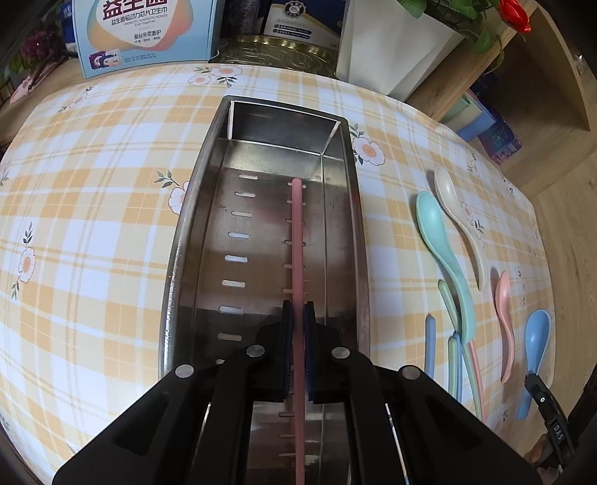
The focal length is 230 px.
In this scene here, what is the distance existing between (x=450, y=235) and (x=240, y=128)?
9.18 inches

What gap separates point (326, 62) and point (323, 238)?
395 mm

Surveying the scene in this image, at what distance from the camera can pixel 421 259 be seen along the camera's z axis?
0.184m

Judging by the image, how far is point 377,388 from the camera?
60 mm

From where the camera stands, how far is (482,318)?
186mm

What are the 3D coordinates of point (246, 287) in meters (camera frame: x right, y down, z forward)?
(-0.031, 0.024, 0.137)

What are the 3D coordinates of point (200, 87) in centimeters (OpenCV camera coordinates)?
(-10.6, -17.6, 19.1)

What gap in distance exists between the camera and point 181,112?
0.564 ft

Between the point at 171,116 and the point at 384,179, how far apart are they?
0.712 ft

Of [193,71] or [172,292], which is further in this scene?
[193,71]

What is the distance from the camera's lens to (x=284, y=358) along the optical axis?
8.0cm

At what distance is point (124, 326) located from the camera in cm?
10.6

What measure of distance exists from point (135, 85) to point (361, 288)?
1.063 ft

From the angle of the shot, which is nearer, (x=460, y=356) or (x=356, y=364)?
(x=356, y=364)

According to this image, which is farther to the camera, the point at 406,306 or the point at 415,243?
the point at 415,243

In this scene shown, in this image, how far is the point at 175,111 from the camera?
0.171m

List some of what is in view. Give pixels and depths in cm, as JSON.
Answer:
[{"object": "slim pink chopstick", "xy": [298, 238], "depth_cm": 15.1}, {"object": "long slotted stainless-steel tray", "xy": [186, 238], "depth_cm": 9.8}]

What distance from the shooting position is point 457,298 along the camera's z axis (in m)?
0.178
